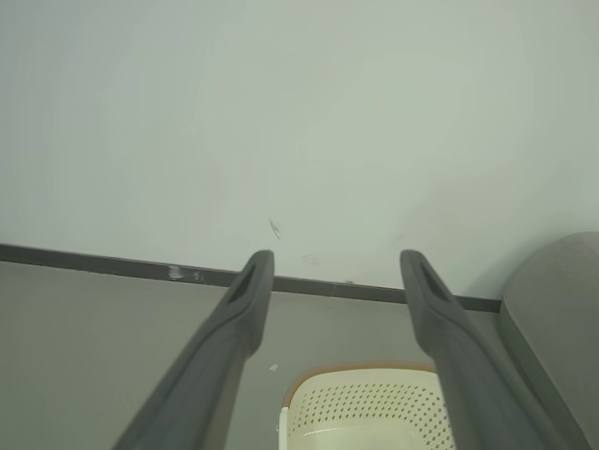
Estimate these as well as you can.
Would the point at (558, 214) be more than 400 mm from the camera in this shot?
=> Yes
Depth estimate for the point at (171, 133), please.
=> Estimated at 53 cm.
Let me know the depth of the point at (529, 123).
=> The camera is 48 cm from the point at (529, 123).
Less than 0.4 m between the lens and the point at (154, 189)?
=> No
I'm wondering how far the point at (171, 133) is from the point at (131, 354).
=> 38 cm or so.
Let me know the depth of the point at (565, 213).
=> I'd estimate 60 cm.
